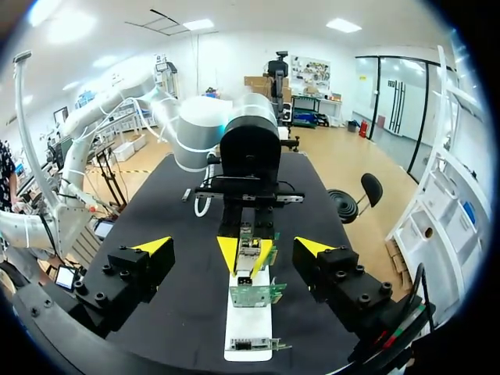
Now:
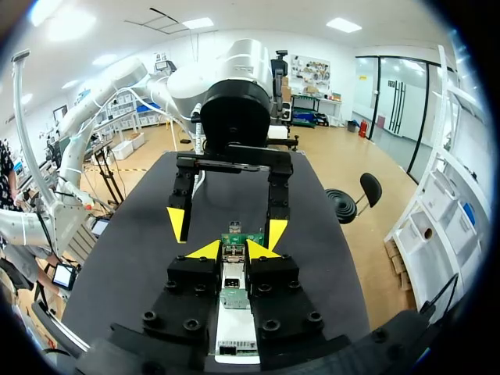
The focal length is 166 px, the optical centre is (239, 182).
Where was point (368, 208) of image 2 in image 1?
[369, 208]
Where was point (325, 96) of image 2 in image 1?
[325, 96]
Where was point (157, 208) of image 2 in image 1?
[163, 210]
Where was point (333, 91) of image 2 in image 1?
[334, 91]
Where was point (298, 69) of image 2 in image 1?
[298, 69]
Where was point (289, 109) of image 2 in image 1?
[289, 110]
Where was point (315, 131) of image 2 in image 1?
[315, 132]
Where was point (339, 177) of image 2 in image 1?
[340, 178]
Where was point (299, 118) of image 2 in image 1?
[300, 118]
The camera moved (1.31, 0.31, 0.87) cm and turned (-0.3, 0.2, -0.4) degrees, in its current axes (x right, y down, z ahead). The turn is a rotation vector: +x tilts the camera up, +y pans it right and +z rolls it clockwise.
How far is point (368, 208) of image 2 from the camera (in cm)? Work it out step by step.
Match in image 1: (369, 208)
Lens distortion: too large to triangulate
Depth by eye ≈ 136.3 cm
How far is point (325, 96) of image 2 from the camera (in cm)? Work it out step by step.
Match in image 1: (325, 96)
Lens distortion: too large to triangulate
Depth by eye ≈ 343.8 cm
